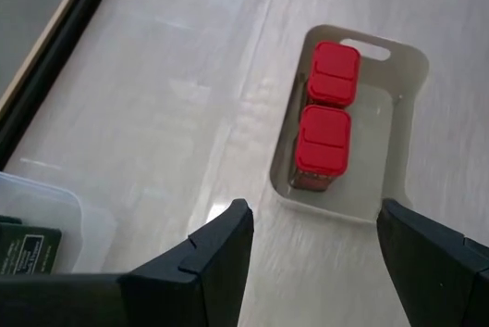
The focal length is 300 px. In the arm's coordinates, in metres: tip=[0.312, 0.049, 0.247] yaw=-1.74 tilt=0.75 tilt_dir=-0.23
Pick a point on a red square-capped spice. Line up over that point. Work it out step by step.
Red square-capped spice: pixel (334, 75)
Spot straight below the gripper: (284, 265)
Offset right in the picture ≈ 0.043 m
Offset up in the picture ≈ 0.169 m
Picture right, in the arm's axes = (cos(yaw), sin(yaw)) = (cos(-1.74), sin(-1.74)) = (-0.168, -0.986)
Picture up, in the arm's axes = (-sin(yaw), cos(yaw)) = (0.986, -0.168)
Move = offset right × picture right + offset up × picture up = 0.043 × (-0.168, -0.986) + 0.169 × (0.986, -0.168) = (0.159, -0.071) m
Goal = tip + move = (0.312, 0.049) + (0.159, -0.071) = (0.471, -0.022) m
Distance to move = √(0.159² + (-0.071)²) = 0.174 m
Lined up before the move (within 0.02 m)? 0.174 ≥ 0.02, so no
